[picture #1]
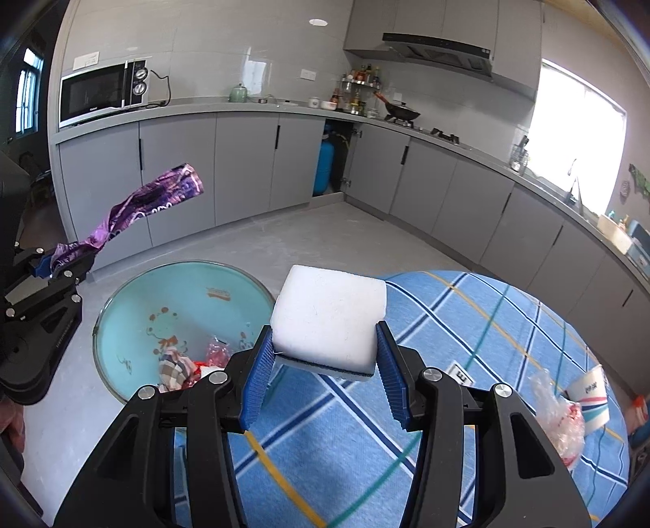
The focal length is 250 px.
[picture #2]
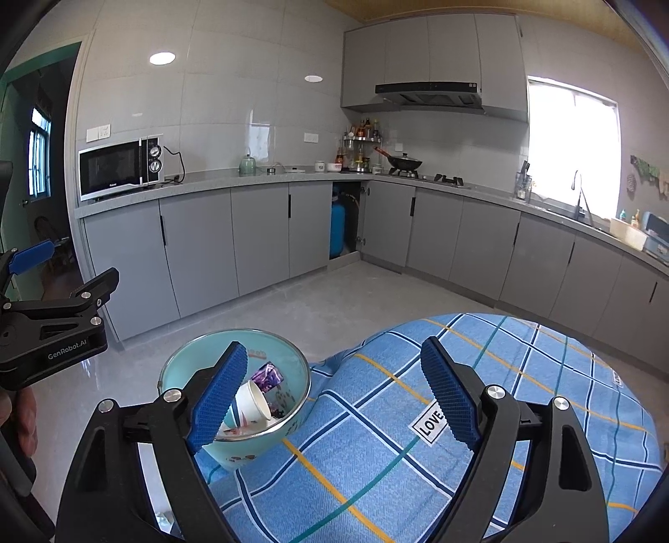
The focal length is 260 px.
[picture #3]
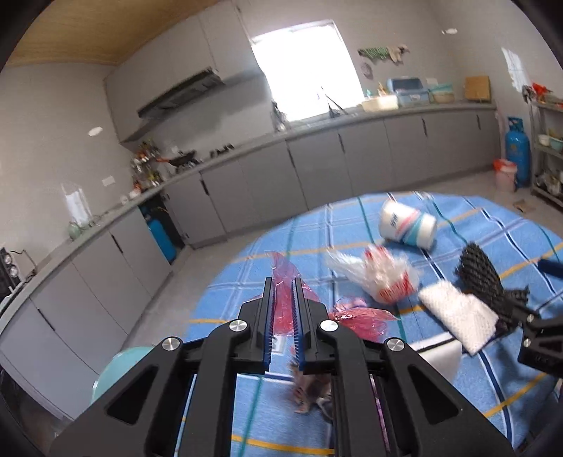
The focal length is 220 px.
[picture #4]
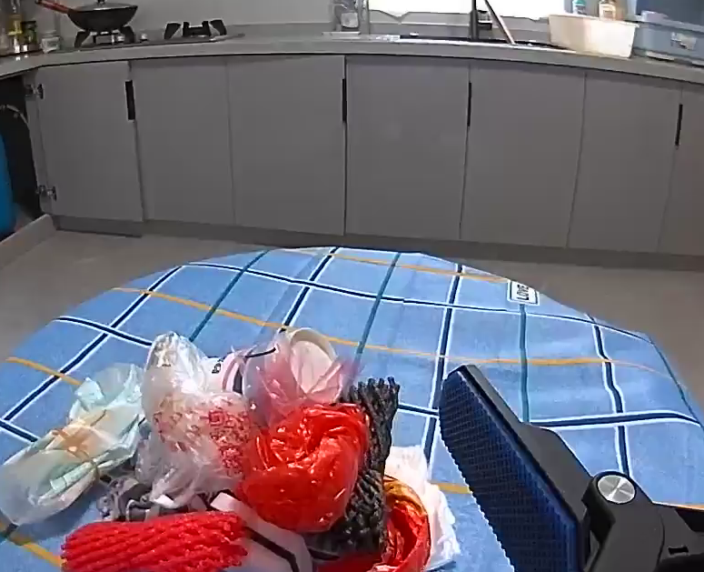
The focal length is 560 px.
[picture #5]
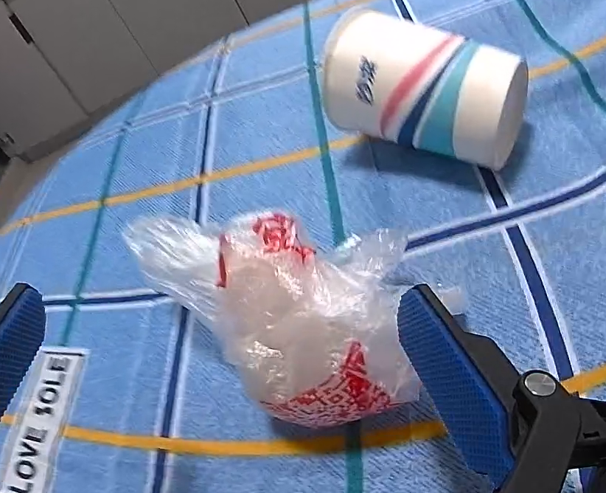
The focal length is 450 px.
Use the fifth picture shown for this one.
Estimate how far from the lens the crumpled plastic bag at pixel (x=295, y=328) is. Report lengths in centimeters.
13.0
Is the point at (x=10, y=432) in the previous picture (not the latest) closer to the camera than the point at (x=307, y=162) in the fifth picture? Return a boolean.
false
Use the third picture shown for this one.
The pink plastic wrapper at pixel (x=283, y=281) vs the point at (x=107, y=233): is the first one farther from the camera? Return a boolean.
false
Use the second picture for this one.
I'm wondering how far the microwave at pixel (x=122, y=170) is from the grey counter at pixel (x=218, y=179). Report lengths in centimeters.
53.6
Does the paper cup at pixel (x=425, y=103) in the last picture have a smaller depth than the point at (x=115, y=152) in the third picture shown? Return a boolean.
true
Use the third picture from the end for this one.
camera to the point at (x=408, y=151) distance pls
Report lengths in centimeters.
165.8
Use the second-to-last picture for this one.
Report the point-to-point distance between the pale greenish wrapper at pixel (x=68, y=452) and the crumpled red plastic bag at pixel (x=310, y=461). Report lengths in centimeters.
18.0
